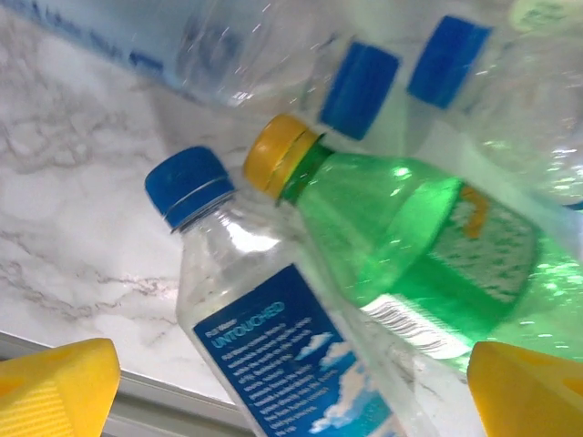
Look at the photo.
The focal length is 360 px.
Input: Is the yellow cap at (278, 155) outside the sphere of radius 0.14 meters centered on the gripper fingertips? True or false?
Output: False
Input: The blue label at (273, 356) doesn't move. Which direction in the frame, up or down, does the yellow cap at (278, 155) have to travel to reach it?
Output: Down
